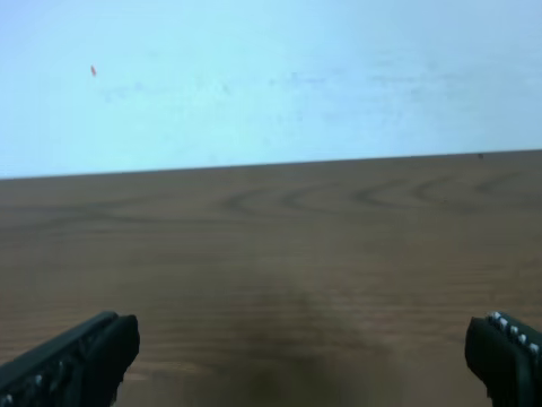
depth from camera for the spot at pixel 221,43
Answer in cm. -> 50.4 cm
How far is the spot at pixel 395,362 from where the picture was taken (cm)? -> 35.4 cm
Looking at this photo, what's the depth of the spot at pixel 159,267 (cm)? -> 46.5 cm
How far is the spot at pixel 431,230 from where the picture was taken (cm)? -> 49.1 cm
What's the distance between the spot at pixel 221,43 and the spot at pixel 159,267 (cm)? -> 30.6 cm
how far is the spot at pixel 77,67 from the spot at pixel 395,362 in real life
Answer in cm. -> 53.9 cm
